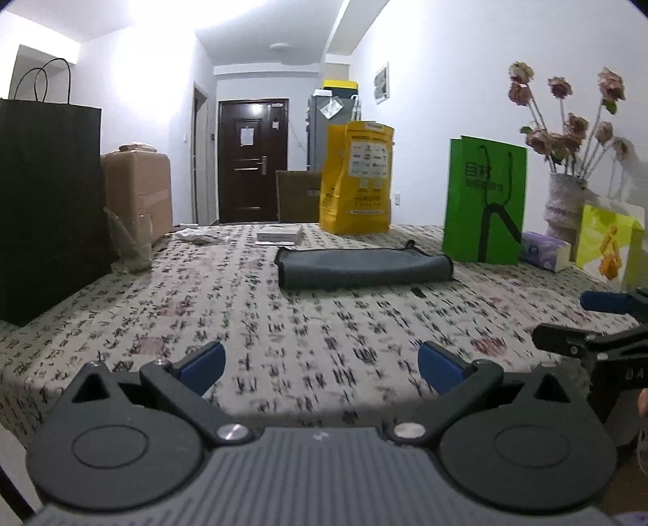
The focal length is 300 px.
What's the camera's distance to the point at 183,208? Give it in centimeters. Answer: Approx. 315.8 cm
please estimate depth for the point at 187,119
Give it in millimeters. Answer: Approx. 2978 mm
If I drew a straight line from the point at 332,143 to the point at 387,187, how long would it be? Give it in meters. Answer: Approx. 0.195 m
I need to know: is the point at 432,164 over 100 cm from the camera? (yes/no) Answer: Yes
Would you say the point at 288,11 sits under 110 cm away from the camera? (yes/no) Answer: No
